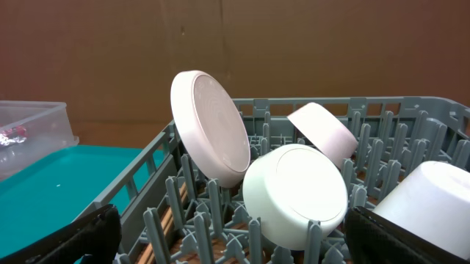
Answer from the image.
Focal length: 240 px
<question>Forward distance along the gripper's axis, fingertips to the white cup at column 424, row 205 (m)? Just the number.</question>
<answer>0.078</answer>
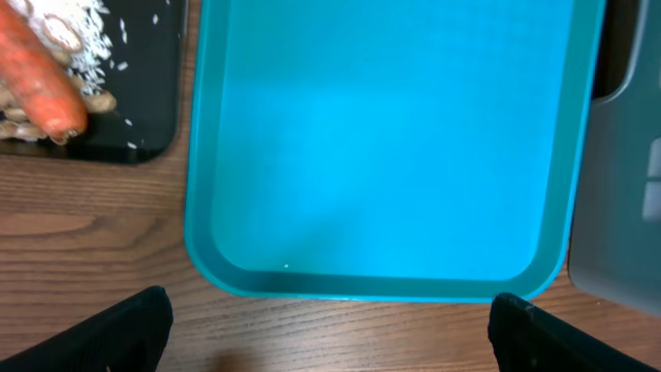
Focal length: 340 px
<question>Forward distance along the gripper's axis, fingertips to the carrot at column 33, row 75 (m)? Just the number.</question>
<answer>0.114</answer>
